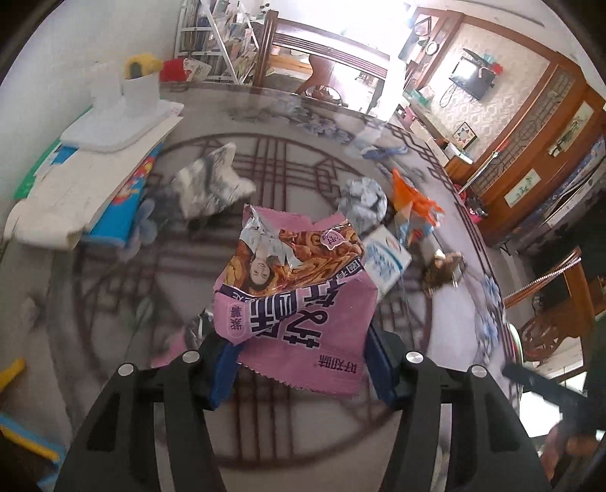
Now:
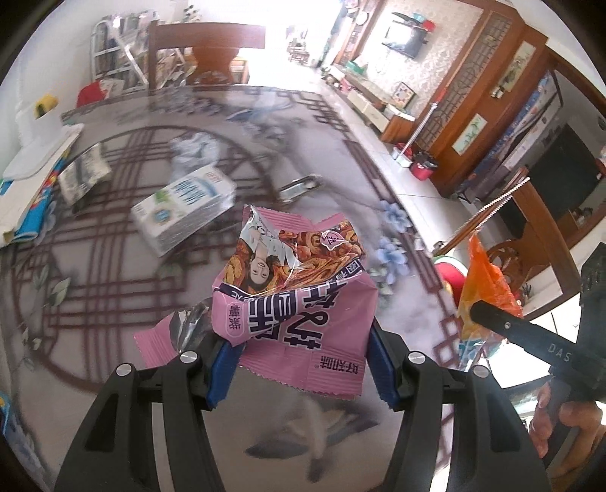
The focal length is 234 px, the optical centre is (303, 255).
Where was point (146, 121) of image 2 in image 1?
[270, 128]
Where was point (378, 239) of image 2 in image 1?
[484, 314]
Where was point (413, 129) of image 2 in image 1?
[470, 172]
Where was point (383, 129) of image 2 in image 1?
[441, 167]
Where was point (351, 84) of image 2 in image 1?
[415, 115]
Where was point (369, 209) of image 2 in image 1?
[479, 284]
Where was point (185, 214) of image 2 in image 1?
[382, 286]
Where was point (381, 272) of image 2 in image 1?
[484, 344]
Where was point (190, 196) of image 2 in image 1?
[381, 264]
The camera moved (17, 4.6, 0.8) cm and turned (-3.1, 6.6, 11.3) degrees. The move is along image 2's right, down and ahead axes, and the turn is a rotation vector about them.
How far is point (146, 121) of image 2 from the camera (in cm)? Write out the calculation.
Match in image 1: (270, 128)
Lens distortion: too large to triangulate
Depth by eye ≈ 32.7 cm
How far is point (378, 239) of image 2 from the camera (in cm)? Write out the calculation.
Match in image 1: (484, 314)
Lens distortion: too large to triangulate
Depth by eye ≈ 32.2 cm
